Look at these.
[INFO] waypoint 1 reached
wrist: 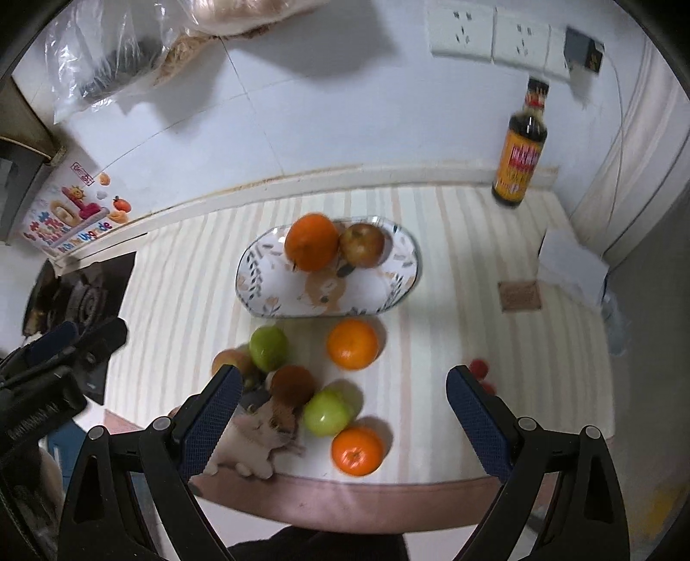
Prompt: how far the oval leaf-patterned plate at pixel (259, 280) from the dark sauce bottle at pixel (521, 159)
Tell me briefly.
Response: 45.6 centimetres or so.

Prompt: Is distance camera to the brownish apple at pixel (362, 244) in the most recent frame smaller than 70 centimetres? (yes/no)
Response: Yes

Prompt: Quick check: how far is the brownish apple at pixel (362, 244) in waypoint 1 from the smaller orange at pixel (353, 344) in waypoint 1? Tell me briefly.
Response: Looks like 12.8 centimetres.

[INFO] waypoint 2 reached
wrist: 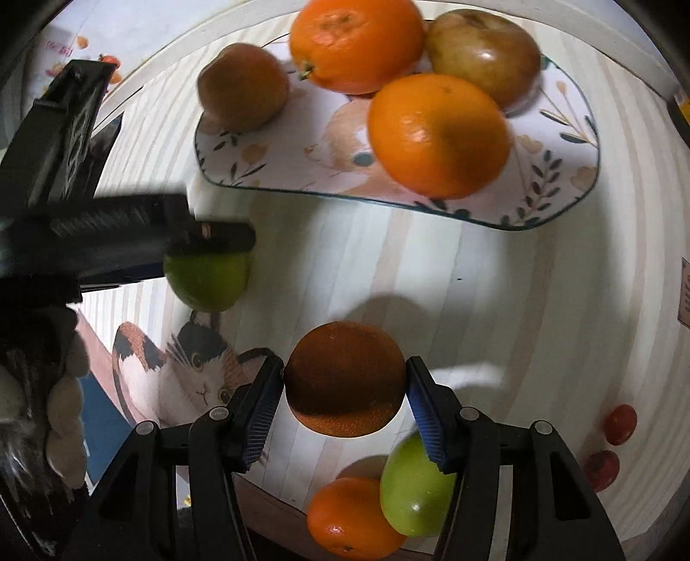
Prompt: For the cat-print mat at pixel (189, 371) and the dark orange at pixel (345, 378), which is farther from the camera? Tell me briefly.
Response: The cat-print mat, it's more distant.

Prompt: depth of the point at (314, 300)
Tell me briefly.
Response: Its depth is about 15.4 centimetres.

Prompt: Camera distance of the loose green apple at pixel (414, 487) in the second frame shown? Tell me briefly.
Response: About 8.6 centimetres from the camera.

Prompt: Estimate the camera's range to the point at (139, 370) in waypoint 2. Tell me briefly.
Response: Approximately 22.5 centimetres.

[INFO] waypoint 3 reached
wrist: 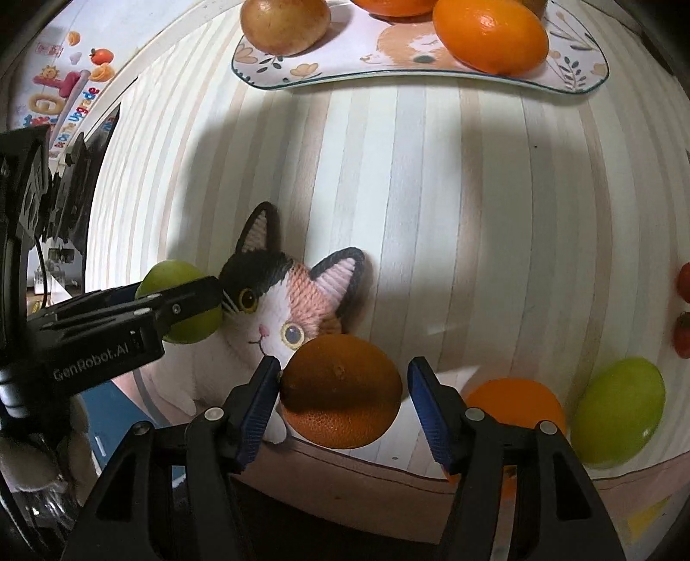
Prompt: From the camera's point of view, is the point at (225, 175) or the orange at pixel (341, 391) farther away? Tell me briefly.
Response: The more distant is the point at (225, 175).

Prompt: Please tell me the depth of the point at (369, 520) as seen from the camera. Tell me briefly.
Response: The depth is 14.0 centimetres.

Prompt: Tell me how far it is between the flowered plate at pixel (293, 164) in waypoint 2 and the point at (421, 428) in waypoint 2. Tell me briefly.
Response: They're about 15.5 centimetres apart.

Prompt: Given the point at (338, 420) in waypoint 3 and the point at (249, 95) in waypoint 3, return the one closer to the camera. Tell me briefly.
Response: The nearer one is the point at (338, 420) in waypoint 3.

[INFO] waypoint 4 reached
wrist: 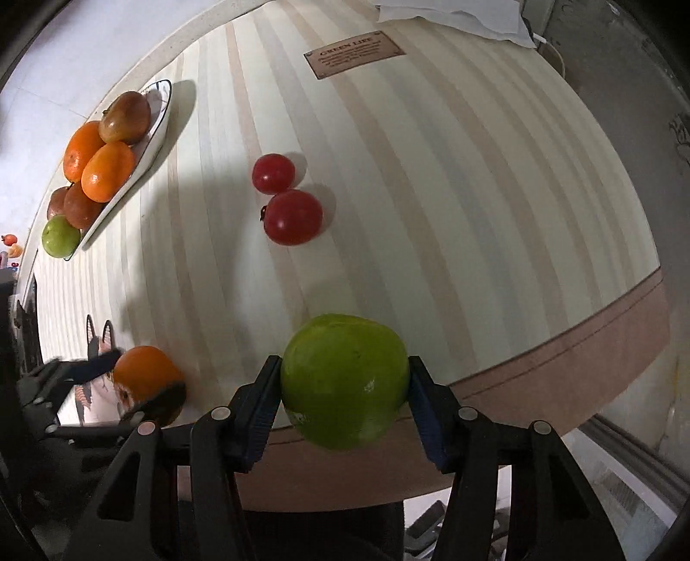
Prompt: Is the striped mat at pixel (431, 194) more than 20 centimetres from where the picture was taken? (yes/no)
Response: No

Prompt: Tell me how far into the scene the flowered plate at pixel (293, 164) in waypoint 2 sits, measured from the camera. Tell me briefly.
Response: I'd estimate 15.0 centimetres.

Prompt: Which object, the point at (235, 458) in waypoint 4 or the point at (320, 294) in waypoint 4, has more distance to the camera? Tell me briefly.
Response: It would be the point at (320, 294) in waypoint 4.

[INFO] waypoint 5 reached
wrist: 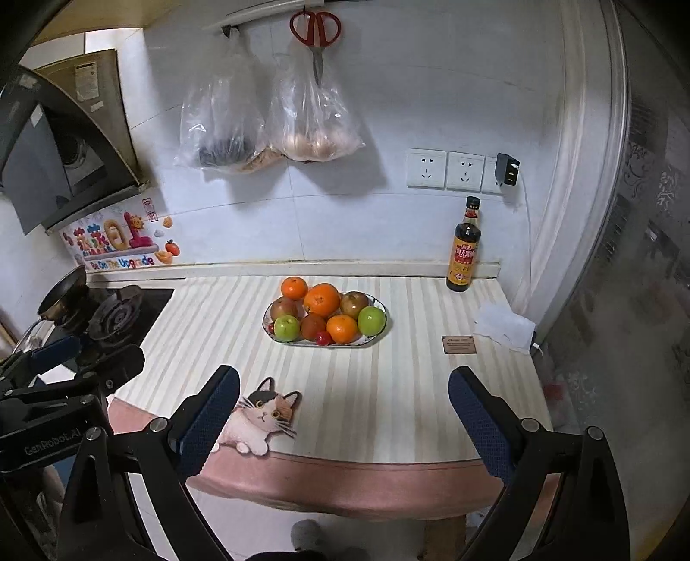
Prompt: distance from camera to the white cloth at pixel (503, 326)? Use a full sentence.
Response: The camera is 52.6 centimetres from the white cloth at pixel (503, 326).

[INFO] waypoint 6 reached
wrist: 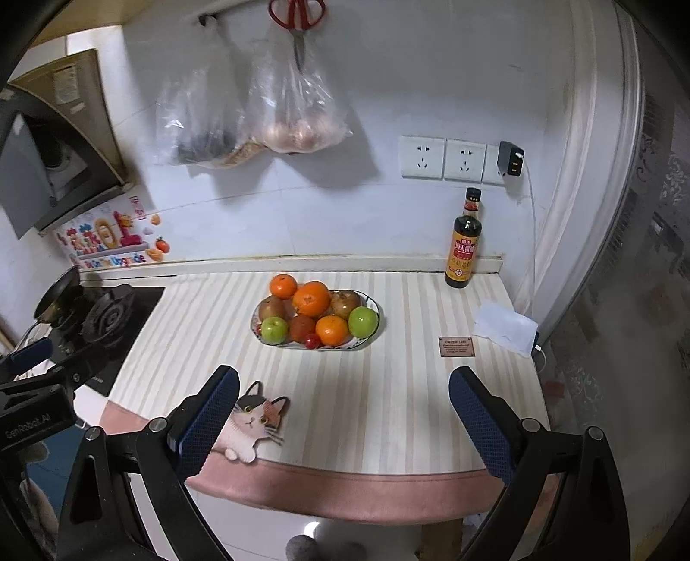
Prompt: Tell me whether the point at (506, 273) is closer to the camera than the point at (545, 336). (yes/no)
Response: No

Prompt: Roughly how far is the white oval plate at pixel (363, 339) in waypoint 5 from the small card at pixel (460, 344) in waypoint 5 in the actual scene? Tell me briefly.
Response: Estimated: 20.8 centimetres.

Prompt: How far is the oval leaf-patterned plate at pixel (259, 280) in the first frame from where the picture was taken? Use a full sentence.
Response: The camera is 41.2 centimetres from the oval leaf-patterned plate at pixel (259, 280) in the first frame.

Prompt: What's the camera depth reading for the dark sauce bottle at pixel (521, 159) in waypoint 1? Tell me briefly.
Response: 30.2 centimetres or so.

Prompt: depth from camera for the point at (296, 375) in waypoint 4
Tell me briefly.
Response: It's 9.4 centimetres away.

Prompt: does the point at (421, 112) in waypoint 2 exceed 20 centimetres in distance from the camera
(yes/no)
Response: No

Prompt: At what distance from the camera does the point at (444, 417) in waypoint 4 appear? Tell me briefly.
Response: Maybe 7.3 centimetres.

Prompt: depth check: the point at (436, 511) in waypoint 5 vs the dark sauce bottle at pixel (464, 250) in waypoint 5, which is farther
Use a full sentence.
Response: I think the dark sauce bottle at pixel (464, 250) in waypoint 5.

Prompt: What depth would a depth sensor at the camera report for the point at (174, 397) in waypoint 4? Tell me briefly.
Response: 12.5 centimetres or so.

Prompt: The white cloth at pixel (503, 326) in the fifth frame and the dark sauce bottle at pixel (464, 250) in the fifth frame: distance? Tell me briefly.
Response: I'd say 19.5 centimetres.

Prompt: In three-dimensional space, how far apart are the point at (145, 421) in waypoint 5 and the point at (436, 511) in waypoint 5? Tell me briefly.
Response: Somewhere around 59.5 centimetres.

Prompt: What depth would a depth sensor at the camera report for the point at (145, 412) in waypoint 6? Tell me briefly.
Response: I'd say 42.6 centimetres.

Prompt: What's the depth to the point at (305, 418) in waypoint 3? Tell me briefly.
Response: Roughly 10.3 centimetres from the viewpoint.

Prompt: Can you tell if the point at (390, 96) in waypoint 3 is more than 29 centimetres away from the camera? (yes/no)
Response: No

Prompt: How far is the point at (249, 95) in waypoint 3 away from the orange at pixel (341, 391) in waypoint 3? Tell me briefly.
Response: Roughly 21.3 centimetres.

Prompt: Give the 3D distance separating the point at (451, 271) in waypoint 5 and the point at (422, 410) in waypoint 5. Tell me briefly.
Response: Just about 35.6 centimetres.

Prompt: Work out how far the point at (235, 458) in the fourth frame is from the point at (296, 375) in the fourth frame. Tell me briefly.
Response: The distance is about 4.0 centimetres.

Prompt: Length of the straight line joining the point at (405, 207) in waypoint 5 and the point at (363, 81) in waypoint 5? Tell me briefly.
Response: Roughly 30.7 centimetres in a straight line.

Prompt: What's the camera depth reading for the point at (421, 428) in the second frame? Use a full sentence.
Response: The point at (421, 428) in the second frame sits about 8.4 centimetres away.

